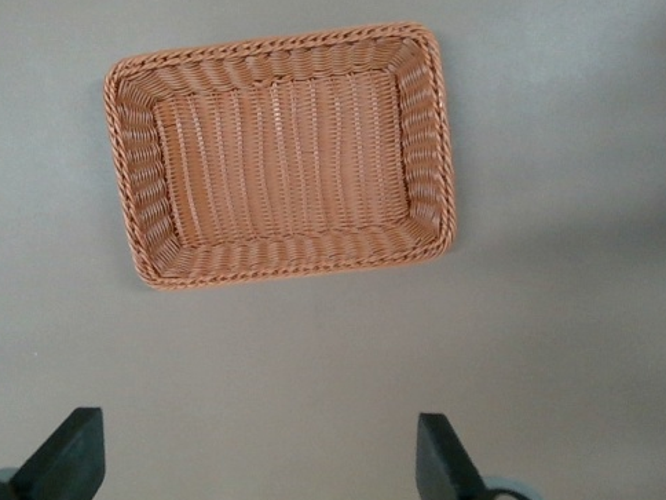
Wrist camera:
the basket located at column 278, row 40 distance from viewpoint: 529mm
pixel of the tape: tape not visible
